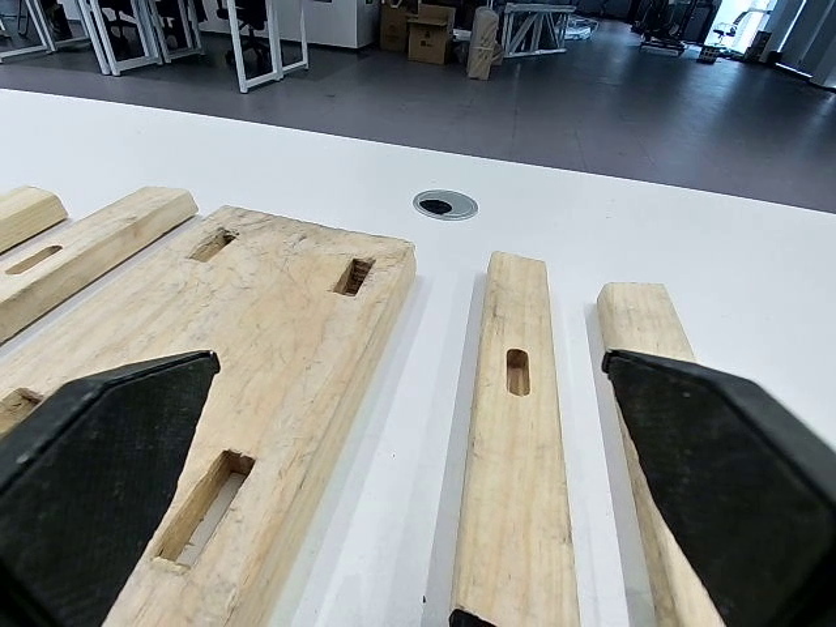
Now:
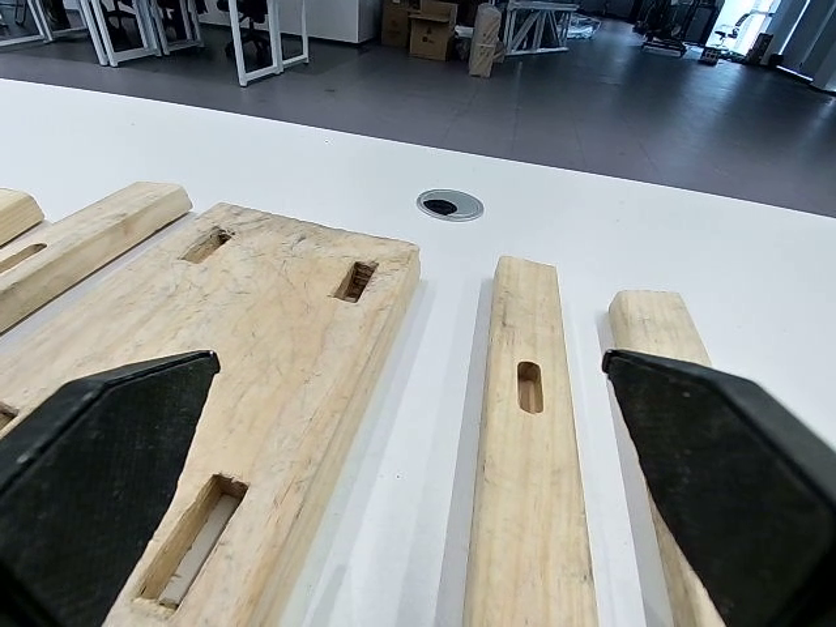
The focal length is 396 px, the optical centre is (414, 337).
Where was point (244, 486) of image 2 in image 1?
[252, 460]
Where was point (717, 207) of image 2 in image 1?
[706, 202]
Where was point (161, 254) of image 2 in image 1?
[170, 253]
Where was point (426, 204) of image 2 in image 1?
[422, 204]
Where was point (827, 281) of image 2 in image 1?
[812, 272]
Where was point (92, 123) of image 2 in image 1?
[99, 131]
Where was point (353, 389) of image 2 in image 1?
[351, 375]
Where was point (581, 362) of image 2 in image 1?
[569, 351]
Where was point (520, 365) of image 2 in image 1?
[509, 352]
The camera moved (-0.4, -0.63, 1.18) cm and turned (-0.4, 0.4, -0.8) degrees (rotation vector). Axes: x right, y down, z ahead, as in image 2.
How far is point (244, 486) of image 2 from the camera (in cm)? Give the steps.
Match in image 1: (252, 460)
Lens distortion: small
Corrected for the turn = (252, 460) rotated by (0.4, -0.4, 0.8) degrees = (247, 455)
Shift in y = 455 − 486 = -31 px
Pixels from centre = 455 − 337 = 118 px
Depth = (focal length × move down − pixels from centre × move ahead) / shift = (396 × (-0.63) − 118 × 1.18) / (-31) = (-249.48 − 139.24) / (-31) = -388.72 / (-31) = 12.5 cm
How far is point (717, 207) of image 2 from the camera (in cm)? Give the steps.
Match in image 1: (706, 202)
Lens distortion: small
Corrected for the turn = (706, 202) rotated by (0.4, -0.4, 0.8) degrees = (704, 204)
Shift in x = 704 − 717 = -13 px
Pixels from centre = 704 − 414 = 290 px
Depth = (focal length × move right − pixels from centre × move ahead) / shift = (396 × (-0.4) − 290 × 1.18) / (-13) = (-158.4 − 342.2) / (-13) = -500.6 / (-13) = 38.5 cm
